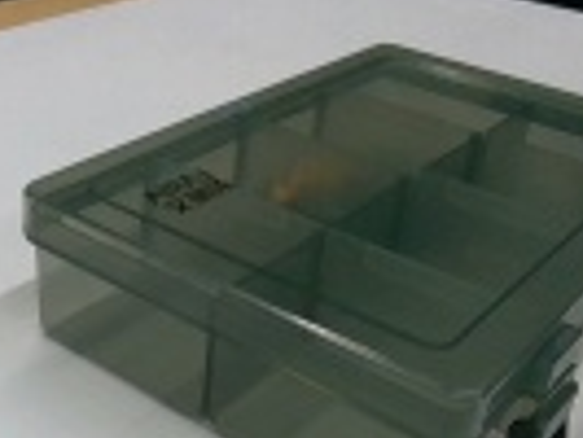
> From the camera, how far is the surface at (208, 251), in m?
It's 0.240 metres away.
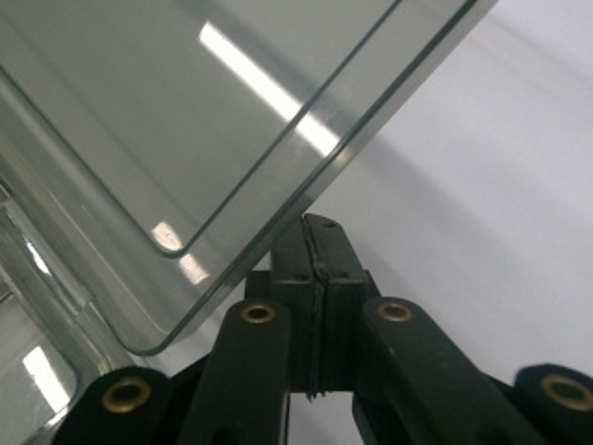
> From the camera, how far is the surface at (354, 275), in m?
It's 0.080 metres away.
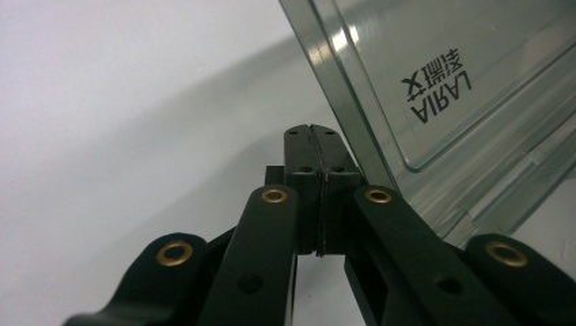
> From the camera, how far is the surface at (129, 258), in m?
It's 0.098 metres away.
